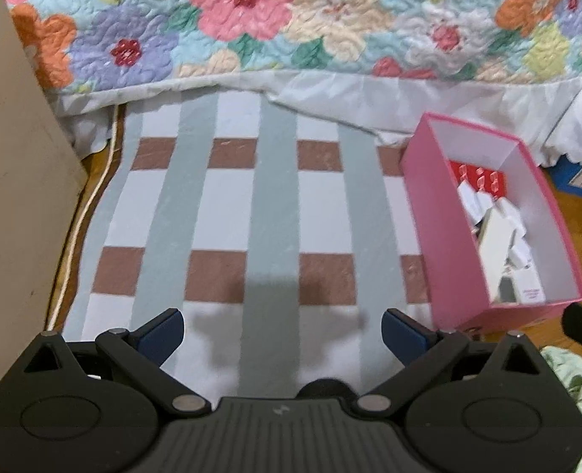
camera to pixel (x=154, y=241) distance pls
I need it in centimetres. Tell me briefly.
In camera coordinates, pixel (x=154, y=241) has a depth of 38.5 centimetres.
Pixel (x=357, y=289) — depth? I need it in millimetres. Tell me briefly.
The z-distance from the camera to pixel (x=357, y=289) is 371 millimetres.
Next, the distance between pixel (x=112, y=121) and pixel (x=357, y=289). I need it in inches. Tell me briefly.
Going straight from pixel (x=112, y=121) to pixel (x=357, y=289) covers 18.6 inches.
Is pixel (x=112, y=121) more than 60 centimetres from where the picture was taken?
No.
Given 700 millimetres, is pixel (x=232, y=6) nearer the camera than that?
Yes.
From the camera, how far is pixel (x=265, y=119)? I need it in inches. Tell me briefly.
Pixel (x=265, y=119) lies at roughly 19.5 inches from the camera.
